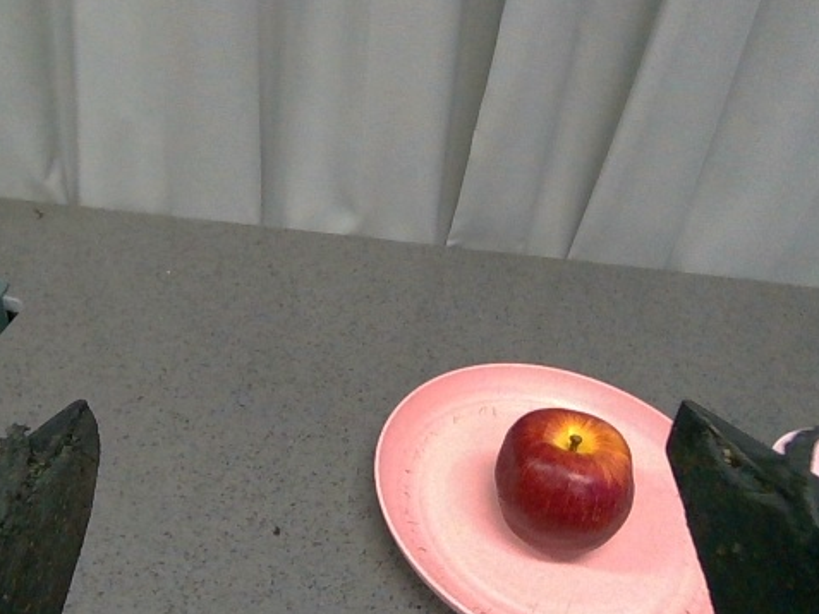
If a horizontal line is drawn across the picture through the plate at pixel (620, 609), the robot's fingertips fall above it.
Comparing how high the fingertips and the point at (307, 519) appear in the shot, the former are higher.
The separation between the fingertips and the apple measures 30.3 cm.
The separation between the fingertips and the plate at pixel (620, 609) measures 35.6 cm.
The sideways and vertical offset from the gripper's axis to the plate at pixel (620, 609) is 16.1 cm to the right and 27.3 cm down.
